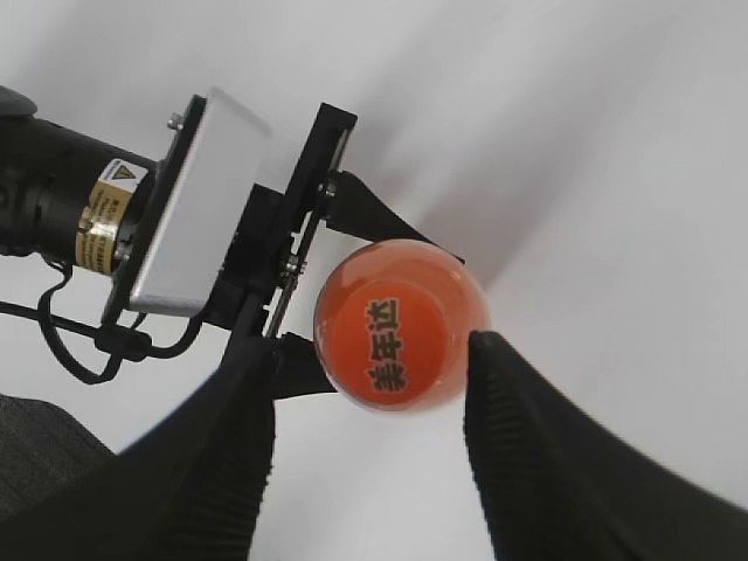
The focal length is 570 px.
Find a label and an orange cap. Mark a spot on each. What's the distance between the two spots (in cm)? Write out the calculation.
Label: at (112, 192), depth ≈ 23.5 cm
Orange cap: at (401, 306), depth ≈ 13.6 cm
Difference across the image ≈ 12.0 cm
Depth difference = 23.5 - 13.6 = 9.9 cm
Distance = sqrt(difference across the image^2 + depth difference^2) = sqrt(12.0^2 + 9.9^2) = 15.6 cm
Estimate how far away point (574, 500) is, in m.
0.065
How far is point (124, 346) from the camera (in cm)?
27.6
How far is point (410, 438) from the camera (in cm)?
36.6
